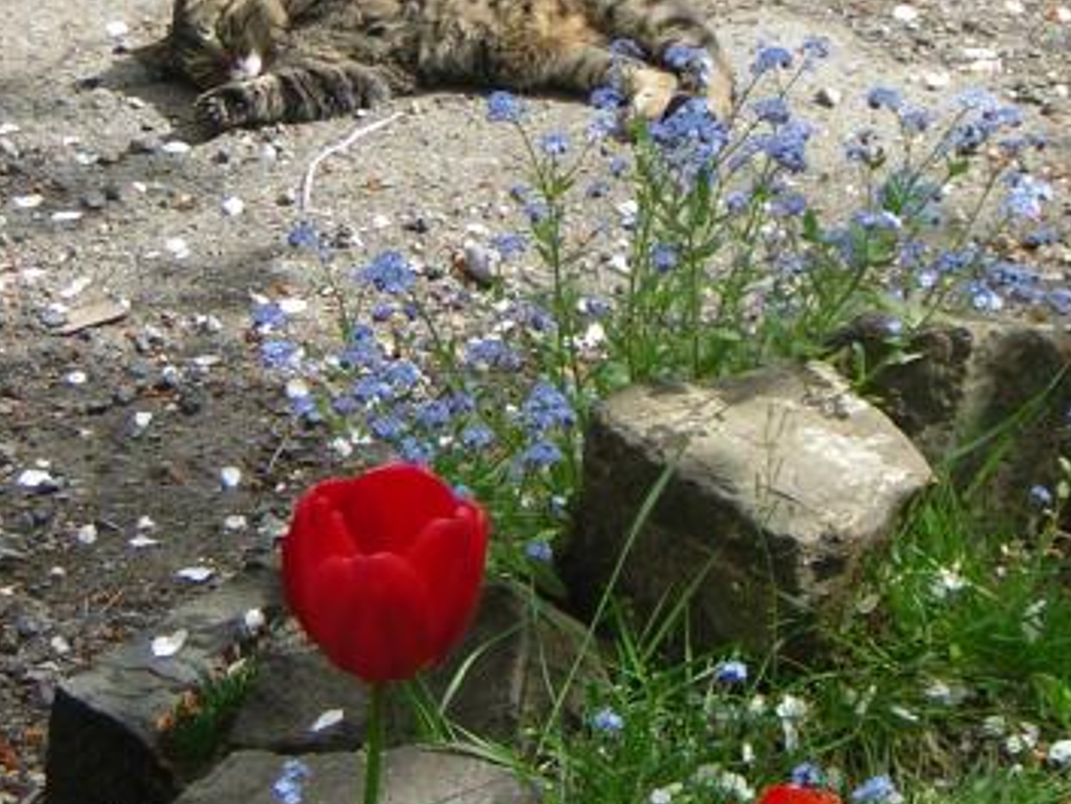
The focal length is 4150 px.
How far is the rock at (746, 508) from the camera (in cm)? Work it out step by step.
Endpoints: (577, 482), (930, 482)
True span ≈ 18.5 cm
Span in pixels = 930 − 577 = 353 px
Distance from the camera = focal length × true span / span in pixels = 4150 × 18.5 / 353 = 217.5 cm
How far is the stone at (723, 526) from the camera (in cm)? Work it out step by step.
Endpoints: (577, 482), (930, 482)
True span ≈ 18.5 cm
Span in pixels = 930 − 577 = 353 px
Distance from the camera = focal length × true span / span in pixels = 4150 × 18.5 / 353 = 217.5 cm
